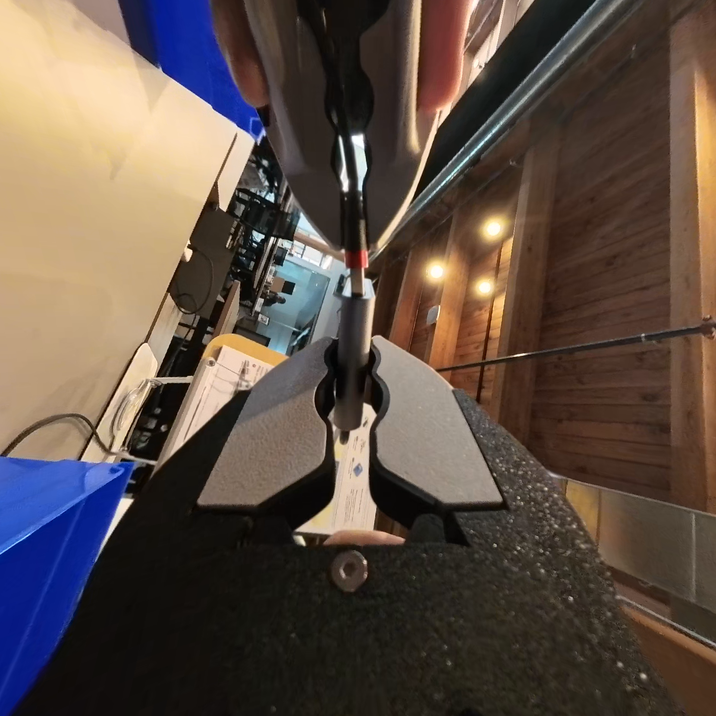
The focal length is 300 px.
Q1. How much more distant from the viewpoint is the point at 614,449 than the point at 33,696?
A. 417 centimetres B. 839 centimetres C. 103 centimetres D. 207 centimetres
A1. D

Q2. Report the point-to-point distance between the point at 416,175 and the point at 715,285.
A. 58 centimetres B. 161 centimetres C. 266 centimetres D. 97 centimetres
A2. C

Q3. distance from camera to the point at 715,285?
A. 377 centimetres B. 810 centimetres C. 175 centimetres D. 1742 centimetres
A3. C

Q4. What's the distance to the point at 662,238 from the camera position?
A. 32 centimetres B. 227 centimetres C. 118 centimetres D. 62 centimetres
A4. B

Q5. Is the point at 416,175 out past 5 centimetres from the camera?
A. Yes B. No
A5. A

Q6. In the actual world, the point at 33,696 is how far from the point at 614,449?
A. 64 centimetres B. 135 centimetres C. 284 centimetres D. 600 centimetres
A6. C

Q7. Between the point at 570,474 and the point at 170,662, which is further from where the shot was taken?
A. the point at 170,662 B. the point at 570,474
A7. B

